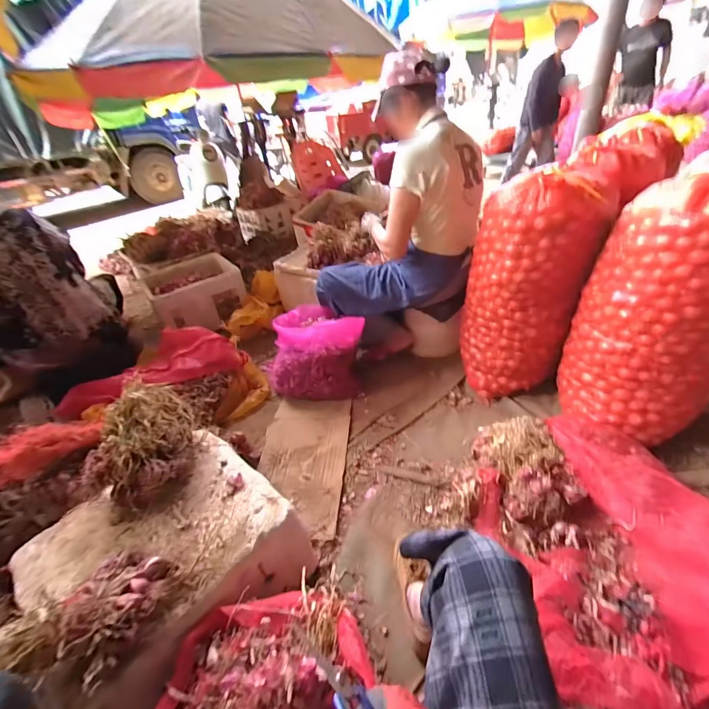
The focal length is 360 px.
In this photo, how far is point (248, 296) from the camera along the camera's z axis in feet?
6.290

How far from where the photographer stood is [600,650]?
713 mm

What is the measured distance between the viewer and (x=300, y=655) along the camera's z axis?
56.7 cm

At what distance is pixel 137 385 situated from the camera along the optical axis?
0.770m

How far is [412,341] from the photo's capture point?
166.1cm

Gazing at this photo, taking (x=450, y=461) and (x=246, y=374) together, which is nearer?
(x=450, y=461)

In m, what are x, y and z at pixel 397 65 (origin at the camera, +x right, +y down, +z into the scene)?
(0.135, -0.909, 1.140)

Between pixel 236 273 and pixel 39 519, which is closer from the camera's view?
pixel 39 519

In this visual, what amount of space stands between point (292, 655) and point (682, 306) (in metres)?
1.098

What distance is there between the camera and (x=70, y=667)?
536mm

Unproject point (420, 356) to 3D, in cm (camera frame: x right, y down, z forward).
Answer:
(29.8, 1.0, 163.6)

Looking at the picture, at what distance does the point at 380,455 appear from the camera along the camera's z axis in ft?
3.870

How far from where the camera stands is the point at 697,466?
3.512 feet

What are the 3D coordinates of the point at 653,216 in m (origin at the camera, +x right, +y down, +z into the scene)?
(0.699, -0.323, 0.846)

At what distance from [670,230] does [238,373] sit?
136.6 centimetres

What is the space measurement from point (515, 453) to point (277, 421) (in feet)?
2.590

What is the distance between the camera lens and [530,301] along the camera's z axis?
1141mm

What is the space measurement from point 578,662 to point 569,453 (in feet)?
1.616

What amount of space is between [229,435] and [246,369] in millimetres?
386

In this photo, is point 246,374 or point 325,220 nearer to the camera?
point 246,374

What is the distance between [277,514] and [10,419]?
1083mm

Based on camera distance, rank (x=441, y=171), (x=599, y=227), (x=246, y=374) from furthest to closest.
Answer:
(x=246, y=374) > (x=441, y=171) > (x=599, y=227)

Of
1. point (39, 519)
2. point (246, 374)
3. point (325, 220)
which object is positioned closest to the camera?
point (39, 519)
